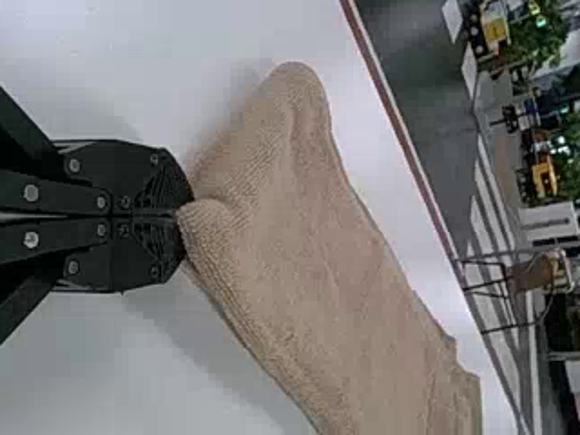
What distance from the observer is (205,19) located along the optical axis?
0.268 metres

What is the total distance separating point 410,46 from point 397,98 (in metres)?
1.075

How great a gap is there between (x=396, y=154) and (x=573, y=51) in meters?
10.908

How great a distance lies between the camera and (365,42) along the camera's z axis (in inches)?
111.25

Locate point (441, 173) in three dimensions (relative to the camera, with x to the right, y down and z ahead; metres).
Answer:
(1.512, -0.444, 3.800)

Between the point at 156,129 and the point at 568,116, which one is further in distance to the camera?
the point at 568,116

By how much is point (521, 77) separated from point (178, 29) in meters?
9.623

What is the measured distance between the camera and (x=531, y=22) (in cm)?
754.0

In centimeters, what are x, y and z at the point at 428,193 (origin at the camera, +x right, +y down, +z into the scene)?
(120.9, -21.4, 332.9)

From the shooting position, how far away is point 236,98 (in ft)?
0.915

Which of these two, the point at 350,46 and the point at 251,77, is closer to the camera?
the point at 251,77

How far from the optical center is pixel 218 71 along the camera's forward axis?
0.879ft

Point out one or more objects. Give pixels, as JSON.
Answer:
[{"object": "towel", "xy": [321, 261]}]

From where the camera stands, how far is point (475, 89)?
22.060 ft

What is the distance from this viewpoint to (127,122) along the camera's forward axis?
209mm

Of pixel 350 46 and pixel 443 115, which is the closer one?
pixel 350 46

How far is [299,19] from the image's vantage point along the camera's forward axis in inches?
14.49

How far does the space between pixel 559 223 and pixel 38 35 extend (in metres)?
8.119
